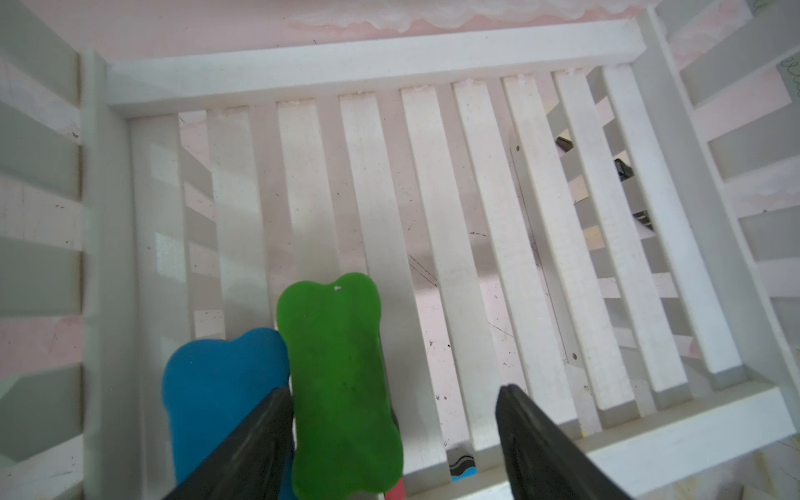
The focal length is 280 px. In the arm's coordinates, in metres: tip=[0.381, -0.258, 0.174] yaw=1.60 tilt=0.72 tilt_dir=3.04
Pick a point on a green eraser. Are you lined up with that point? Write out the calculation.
Green eraser: pixel (348, 457)
Where the gripper would land, going straight down: (394, 398)
Error right in the image ≈ -0.015 m
Error up in the image ≈ -0.016 m
Image right, in the arm's axes = (cos(yaw), sin(yaw)) = (cos(1.60), sin(1.60)) = (-0.029, 1.000)
Image up, in the arm's axes = (-sin(yaw), cos(yaw)) = (-1.000, -0.029)
Move = error right · image right + error up · image up = -0.015 · (-0.029, 1.000) + (-0.016) · (-1.000, -0.029) = (0.016, -0.015) m
Goal = tip + move = (0.381, -0.258) + (0.016, -0.015) = (0.397, -0.273) m
Distance to move = √(0.016² + (-0.015)²) = 0.022 m
Lined up (within 0.02 m)? 0.022 ≥ 0.02, so no
